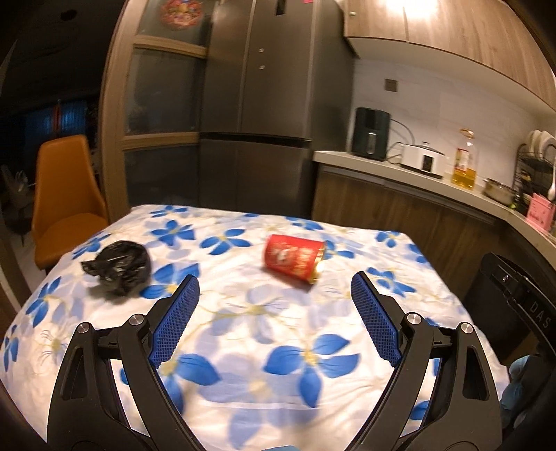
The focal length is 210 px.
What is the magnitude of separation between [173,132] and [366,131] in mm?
1124

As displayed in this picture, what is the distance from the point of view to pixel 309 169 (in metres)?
0.934

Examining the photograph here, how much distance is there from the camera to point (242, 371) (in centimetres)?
16.3

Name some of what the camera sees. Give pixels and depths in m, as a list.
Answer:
- black bag (120, 272): 0.191 m
- red cup (295, 258): 0.287 m
- floral worktop (243, 347): 0.192 m

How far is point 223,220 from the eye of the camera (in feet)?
1.593

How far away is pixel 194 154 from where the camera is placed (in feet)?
4.102

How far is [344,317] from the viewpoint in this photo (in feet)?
0.788

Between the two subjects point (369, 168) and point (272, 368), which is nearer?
point (272, 368)

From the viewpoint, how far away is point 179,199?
128.9cm

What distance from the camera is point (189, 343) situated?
0.182 meters

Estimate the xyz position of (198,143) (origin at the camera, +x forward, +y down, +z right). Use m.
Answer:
(1.213, -0.491, -0.484)

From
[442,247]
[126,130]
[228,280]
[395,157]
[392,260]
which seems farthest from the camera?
[395,157]

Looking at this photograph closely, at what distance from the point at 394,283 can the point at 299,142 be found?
69.7cm

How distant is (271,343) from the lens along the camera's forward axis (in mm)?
201

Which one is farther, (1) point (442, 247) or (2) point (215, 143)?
(2) point (215, 143)

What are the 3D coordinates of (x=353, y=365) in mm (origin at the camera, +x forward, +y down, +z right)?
(177, 156, 84)

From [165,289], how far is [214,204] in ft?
3.396

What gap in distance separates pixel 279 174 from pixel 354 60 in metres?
1.053
